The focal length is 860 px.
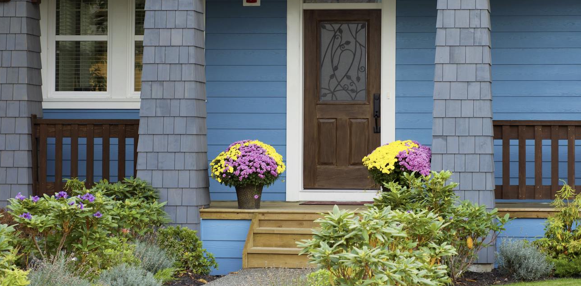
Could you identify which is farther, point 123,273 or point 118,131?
point 118,131

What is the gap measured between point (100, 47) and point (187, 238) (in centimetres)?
322

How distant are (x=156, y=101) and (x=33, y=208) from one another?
2074mm

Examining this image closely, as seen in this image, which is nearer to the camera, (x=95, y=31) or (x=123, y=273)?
(x=123, y=273)

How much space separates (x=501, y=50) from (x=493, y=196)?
218 cm

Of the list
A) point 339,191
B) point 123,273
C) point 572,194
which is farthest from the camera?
point 339,191

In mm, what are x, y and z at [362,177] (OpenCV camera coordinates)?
(875, 421, 10438)

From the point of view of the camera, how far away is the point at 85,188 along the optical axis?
31.8 ft

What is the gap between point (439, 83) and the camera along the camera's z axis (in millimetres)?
9042

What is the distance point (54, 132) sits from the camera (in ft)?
33.7

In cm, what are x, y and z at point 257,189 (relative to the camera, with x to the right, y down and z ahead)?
(-36, 51, 948)

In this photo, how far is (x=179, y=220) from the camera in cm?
940

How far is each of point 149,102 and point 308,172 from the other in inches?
86.1

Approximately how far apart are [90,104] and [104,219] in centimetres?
364

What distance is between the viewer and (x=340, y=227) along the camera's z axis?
5.73 m

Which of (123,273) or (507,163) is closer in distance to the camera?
(123,273)

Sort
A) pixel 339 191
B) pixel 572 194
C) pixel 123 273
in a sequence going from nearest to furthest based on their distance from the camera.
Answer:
pixel 123 273
pixel 572 194
pixel 339 191

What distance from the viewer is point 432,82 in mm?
10333

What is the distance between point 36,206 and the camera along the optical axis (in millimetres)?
7902

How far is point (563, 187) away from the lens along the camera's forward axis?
29.2ft

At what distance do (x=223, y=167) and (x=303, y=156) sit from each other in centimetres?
155

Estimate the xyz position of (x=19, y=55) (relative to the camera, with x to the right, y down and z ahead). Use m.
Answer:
(-3.03, -0.99, 10.05)

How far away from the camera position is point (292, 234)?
30.3ft
